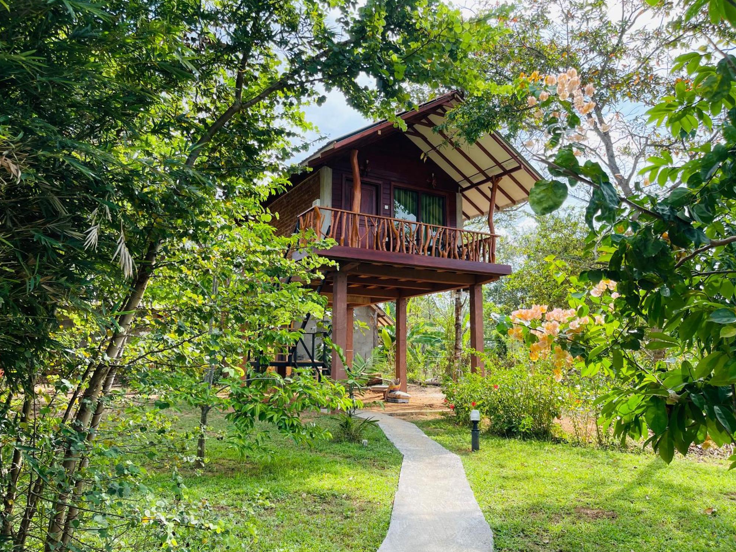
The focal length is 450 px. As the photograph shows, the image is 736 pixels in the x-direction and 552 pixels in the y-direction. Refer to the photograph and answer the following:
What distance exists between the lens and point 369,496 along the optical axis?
488cm

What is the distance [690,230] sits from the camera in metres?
1.21

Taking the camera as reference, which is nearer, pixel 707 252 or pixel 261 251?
pixel 707 252

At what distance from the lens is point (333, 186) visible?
11.7 metres

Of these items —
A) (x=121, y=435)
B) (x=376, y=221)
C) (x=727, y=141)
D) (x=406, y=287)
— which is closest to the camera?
(x=727, y=141)

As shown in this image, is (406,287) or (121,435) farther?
(406,287)

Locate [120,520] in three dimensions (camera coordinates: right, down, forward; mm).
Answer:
(-1248, 1232, 2289)

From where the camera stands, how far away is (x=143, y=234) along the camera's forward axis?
1.88 m

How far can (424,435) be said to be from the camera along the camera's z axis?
833 cm

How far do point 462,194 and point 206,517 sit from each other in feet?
42.0

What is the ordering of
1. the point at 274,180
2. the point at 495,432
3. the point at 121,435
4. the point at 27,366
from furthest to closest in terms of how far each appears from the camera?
the point at 495,432, the point at 274,180, the point at 121,435, the point at 27,366

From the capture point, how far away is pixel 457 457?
21.9 ft

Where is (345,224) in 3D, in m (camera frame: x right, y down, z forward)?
(-0.51, -1.20, 10.58)

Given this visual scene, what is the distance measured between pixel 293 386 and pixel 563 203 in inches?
61.5

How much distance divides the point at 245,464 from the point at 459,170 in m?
9.96

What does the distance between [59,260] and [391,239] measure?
29.5ft

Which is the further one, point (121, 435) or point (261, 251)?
point (261, 251)

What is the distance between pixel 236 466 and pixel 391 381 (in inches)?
355

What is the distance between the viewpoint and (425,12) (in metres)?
2.59

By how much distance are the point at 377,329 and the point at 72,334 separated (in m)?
17.0

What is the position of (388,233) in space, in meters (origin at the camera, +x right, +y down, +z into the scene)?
(0.52, -1.08, 11.64)

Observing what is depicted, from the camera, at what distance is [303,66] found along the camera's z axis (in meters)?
2.64

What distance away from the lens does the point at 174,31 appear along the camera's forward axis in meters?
1.79
